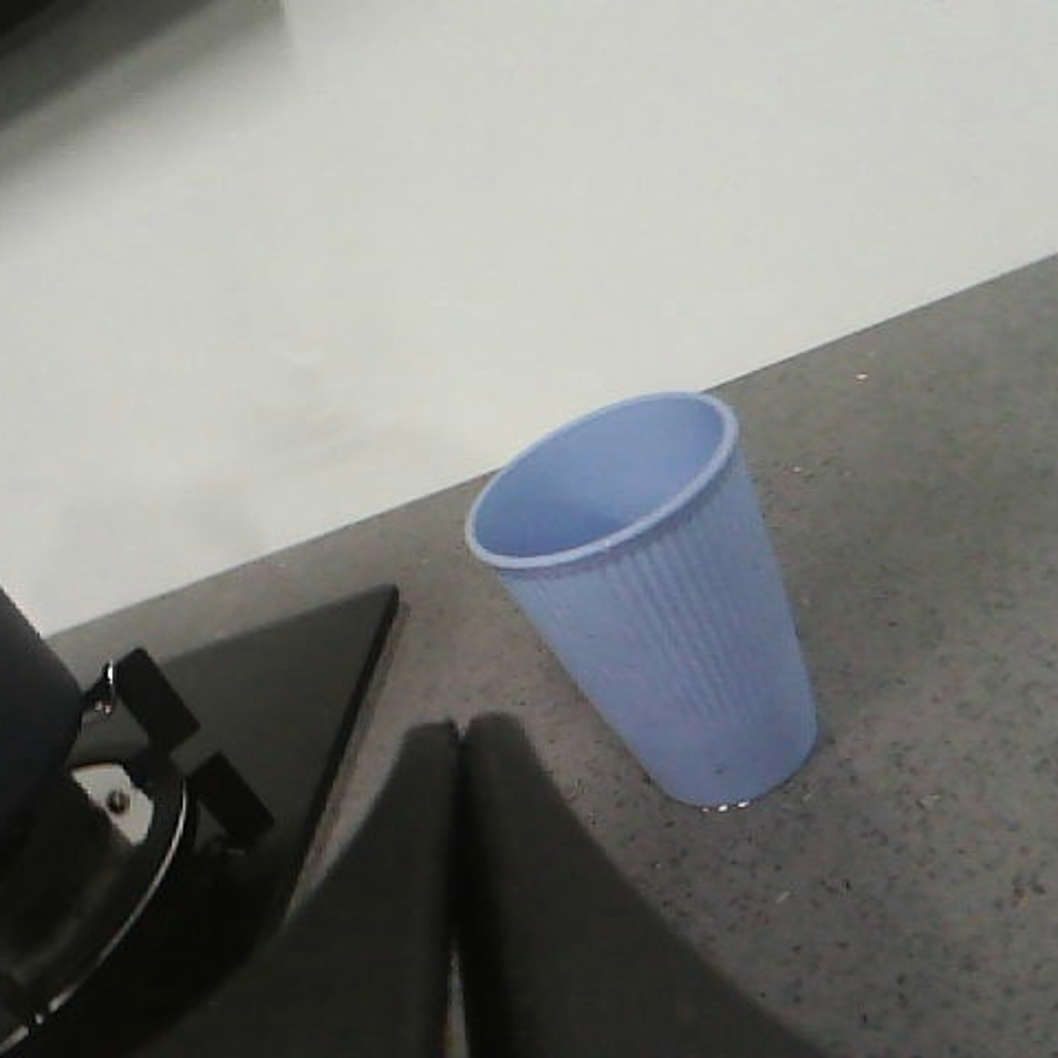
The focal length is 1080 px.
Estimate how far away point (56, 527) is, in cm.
68.6
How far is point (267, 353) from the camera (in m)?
0.605
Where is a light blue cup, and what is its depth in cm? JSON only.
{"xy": [620, 611], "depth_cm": 27.7}
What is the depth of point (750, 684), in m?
0.298
